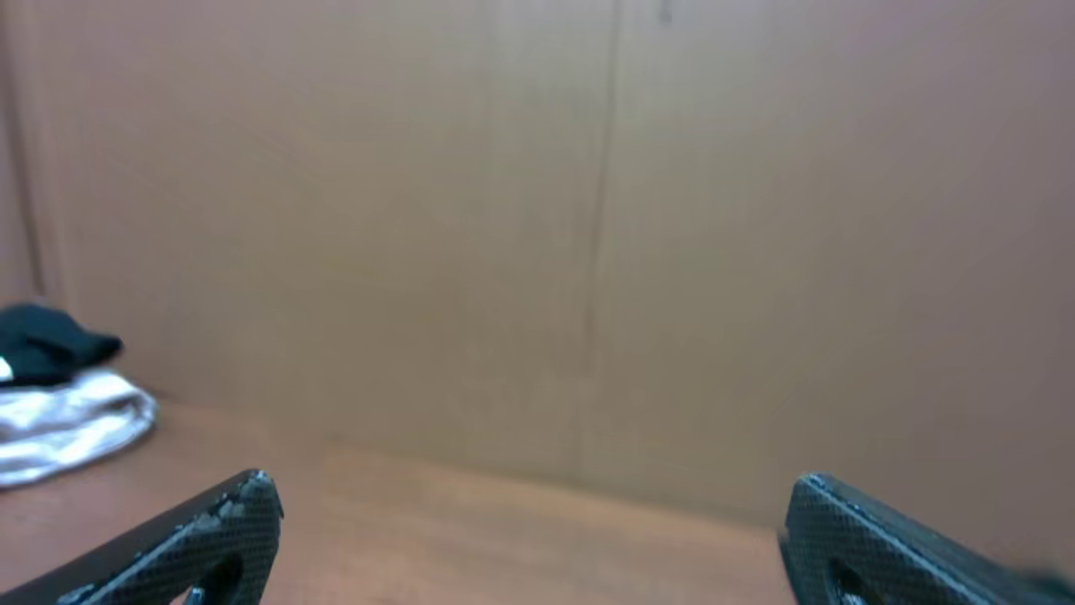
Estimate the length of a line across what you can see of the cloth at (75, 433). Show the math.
Real size: about 8.9 cm
Edges: (65, 385), (82, 463)
Apparent size = sqrt((82 - 65)^2 + (463 - 385)^2) = 80 px
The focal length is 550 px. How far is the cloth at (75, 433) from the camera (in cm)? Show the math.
Depth = focal length * real size / apparent size = 550 * 8.9 / 80 = 61.2 cm
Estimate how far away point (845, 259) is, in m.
0.549
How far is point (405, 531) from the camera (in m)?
0.537
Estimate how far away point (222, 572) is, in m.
0.080
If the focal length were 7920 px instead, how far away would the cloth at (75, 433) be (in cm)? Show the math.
Depth = focal length * real size / apparent size = 7920 * 8.9 / 80 = 881.1 cm
